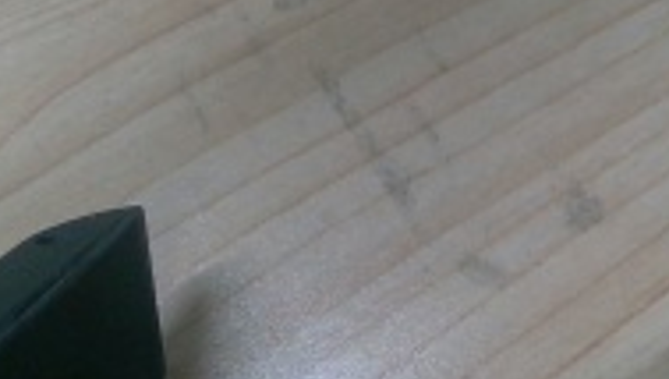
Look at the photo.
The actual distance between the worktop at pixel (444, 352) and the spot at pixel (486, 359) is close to 5 millimetres.
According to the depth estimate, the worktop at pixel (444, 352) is 80 millimetres from the camera.
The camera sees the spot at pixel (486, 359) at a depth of 79 millimetres.
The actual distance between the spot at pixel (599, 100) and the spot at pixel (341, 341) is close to 42 millimetres.
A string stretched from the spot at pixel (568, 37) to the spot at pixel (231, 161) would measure 45 millimetres.
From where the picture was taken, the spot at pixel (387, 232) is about 86 millimetres away.
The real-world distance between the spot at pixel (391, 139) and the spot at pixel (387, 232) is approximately 12 millimetres.
